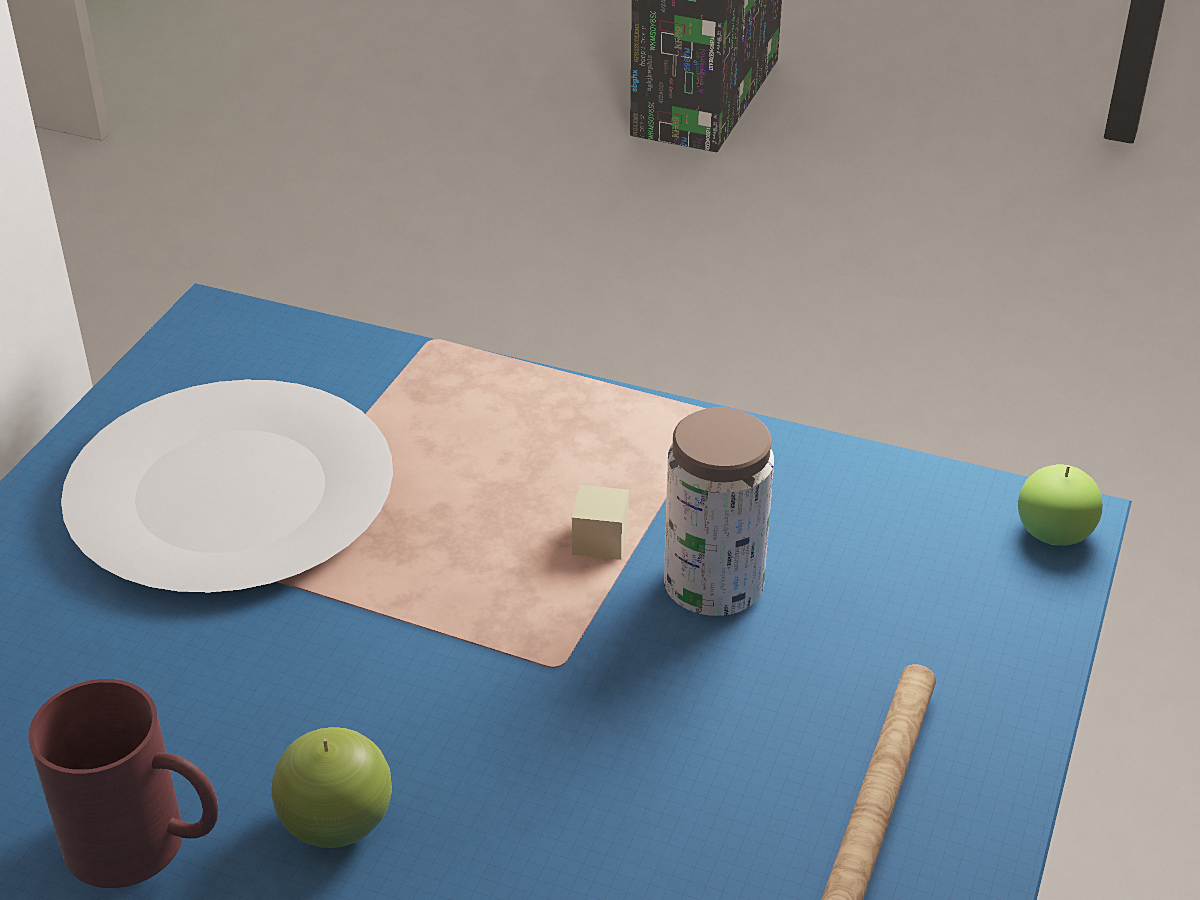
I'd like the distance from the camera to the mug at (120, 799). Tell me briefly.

From where the picture was taken, the mug at (120, 799) is about 3.7 feet away.

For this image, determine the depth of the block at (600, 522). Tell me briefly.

The camera sees the block at (600, 522) at a depth of 4.5 feet.

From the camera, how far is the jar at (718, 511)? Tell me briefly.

The jar at (718, 511) is at a depth of 4.2 feet.

